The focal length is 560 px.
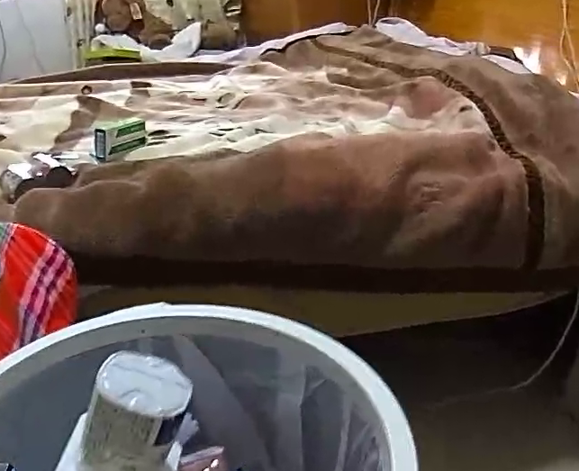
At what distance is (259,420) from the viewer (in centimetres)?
33.9

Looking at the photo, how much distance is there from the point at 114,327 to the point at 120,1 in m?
2.482

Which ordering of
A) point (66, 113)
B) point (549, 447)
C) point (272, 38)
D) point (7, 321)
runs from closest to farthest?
point (7, 321) → point (549, 447) → point (66, 113) → point (272, 38)

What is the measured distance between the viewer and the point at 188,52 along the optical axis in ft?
7.860

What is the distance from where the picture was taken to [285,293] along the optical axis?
73.4 cm

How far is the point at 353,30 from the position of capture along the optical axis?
2020mm

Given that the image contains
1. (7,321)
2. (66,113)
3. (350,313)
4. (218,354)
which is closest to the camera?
(218,354)

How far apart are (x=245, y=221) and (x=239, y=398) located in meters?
0.372

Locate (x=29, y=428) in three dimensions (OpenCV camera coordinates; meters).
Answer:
(-0.148, 0.110, 0.281)

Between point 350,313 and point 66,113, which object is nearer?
point 350,313

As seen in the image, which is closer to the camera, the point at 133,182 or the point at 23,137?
the point at 133,182

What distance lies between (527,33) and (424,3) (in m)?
0.578

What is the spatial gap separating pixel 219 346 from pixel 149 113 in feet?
3.217

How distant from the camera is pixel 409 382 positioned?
1.051 meters

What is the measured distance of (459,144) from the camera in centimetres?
85.2

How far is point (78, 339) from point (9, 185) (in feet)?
1.861

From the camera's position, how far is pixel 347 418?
0.286 meters

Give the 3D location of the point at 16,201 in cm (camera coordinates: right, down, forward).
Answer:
(-39.9, -6.1, 75.8)

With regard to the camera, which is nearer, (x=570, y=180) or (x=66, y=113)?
(x=570, y=180)

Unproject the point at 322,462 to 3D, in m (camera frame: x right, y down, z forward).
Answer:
(0.024, 0.129, 0.306)

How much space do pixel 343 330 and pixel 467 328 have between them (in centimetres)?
54.0

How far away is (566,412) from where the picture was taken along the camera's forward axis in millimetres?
978

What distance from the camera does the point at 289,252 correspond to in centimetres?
71.3
